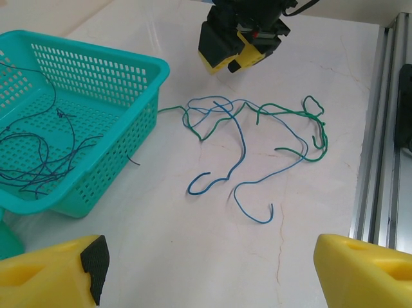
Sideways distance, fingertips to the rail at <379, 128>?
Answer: 27 cm to the right.
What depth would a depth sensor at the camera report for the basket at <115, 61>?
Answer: 39 cm from the camera.
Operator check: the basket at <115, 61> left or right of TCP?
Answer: My answer: left.
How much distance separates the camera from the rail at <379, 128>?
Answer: Estimated at 40 cm.
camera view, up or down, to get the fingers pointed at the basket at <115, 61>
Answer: Move up in the image.
